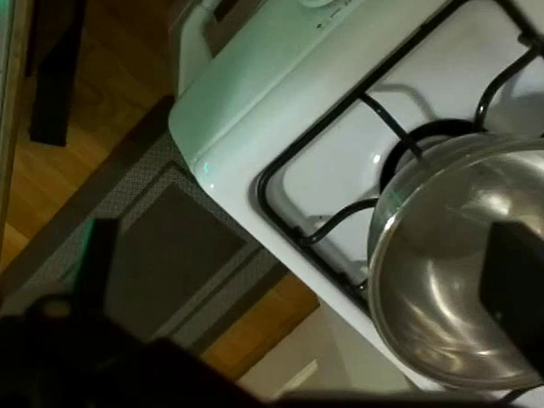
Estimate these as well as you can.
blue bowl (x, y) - not in view
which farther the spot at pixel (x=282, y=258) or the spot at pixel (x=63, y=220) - the spot at pixel (x=63, y=220)
